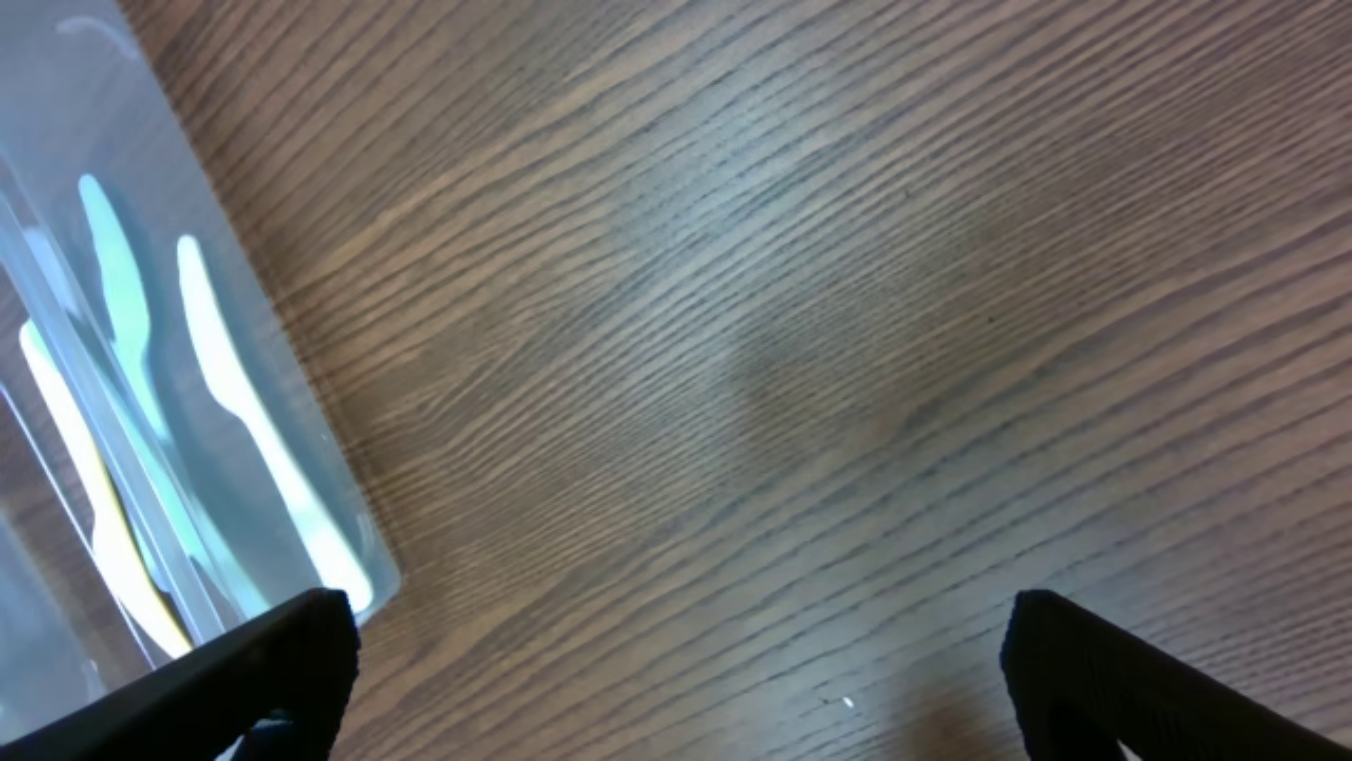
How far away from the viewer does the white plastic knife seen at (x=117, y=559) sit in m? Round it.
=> 0.32 m.
